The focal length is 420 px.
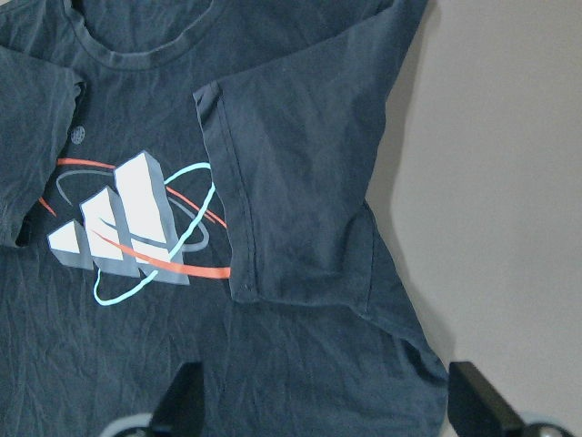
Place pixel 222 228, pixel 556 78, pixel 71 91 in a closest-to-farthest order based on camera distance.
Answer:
pixel 556 78, pixel 222 228, pixel 71 91

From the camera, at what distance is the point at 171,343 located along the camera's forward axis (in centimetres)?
36.3

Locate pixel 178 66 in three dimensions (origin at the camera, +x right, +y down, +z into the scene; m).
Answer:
(-0.096, -0.127, 0.357)

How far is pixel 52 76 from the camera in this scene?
404mm

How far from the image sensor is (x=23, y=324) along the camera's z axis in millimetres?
423

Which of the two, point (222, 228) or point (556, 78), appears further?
point (222, 228)

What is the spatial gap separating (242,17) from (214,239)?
0.601 ft

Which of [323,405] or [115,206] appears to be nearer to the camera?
[323,405]

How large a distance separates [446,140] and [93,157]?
30.3 cm

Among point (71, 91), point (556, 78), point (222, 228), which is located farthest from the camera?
point (71, 91)

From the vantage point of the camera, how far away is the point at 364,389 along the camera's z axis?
0.298m

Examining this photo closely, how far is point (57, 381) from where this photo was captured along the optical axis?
397 millimetres

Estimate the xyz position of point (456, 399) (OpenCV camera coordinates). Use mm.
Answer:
(50, 56, 129)

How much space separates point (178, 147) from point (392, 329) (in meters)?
0.223

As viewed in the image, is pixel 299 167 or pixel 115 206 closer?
pixel 299 167

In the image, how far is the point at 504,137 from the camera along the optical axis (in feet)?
0.959

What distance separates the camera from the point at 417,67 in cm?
31.7

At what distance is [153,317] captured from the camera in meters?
0.371

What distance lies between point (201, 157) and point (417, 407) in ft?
0.809

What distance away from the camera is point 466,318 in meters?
0.285

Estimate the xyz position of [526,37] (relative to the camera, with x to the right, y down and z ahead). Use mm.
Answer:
(165, -126, 295)

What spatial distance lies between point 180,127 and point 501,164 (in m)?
0.250

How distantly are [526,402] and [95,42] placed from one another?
446 mm
